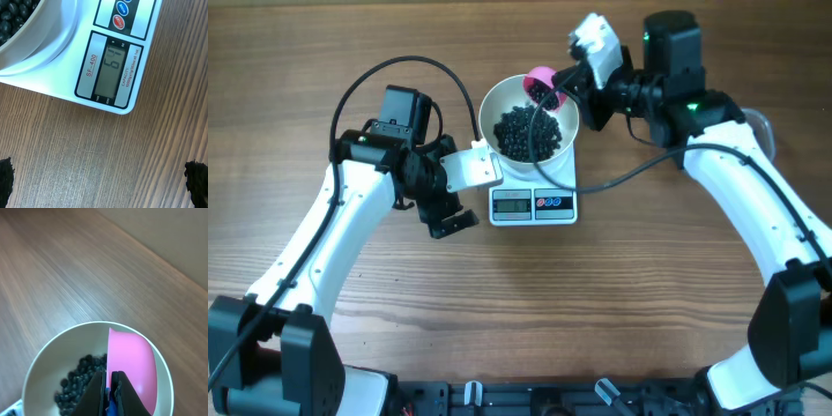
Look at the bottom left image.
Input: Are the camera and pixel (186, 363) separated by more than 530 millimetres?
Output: no
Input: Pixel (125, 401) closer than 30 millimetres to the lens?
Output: no
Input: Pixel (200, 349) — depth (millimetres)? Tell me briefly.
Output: Approximately 330 millimetres.
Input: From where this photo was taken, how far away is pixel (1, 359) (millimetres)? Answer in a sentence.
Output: It's 347 millimetres away.
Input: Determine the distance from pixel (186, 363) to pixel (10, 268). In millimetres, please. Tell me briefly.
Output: Roughly 472 millimetres.
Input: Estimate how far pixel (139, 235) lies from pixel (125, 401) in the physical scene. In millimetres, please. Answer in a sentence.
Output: The distance is about 524 millimetres.
